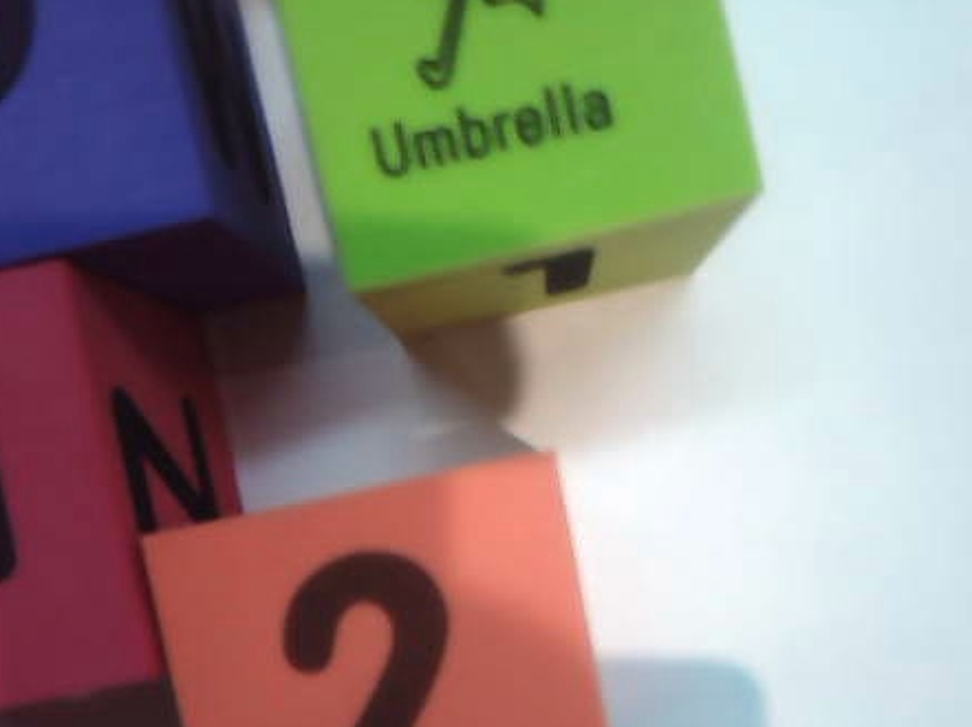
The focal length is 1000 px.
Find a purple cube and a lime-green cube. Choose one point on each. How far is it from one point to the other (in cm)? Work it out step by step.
Purple cube: pixel (1, 120), depth ≈ 11.5 cm
Lime-green cube: pixel (519, 142), depth ≈ 11.6 cm
Offset in the image plane ≈ 5.9 cm
Depth offset = 11.6 − 11.5 = 0.1 cm
Total distance = √(offset in the image plane² + depth offset²) = √(5.9² + 0.1²) = 5.9 cm
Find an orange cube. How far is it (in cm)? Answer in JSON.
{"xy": [389, 699], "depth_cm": 11.7}
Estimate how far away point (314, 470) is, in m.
0.167
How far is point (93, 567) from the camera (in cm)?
11.7
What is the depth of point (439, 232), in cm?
11.6
